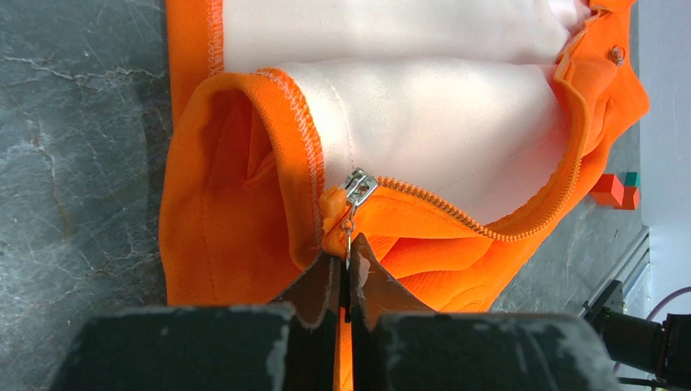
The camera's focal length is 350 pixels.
| distant one of the point at column 482, row 121, the point at column 618, row 283 | point at column 618, row 283 |
| depth at the point at column 304, row 17 (cm) | 18 |
| viewer distance to the point at column 632, row 195 (cm) | 49 |
| which nearer the point at column 389, row 148 or the point at column 23, row 92 | point at column 23, row 92 |
| the point at column 259, row 253 z-depth (cm) | 15 |
| estimated 3D distance, the point at column 482, row 121 to the point at column 618, row 283 (cm) | 49 |
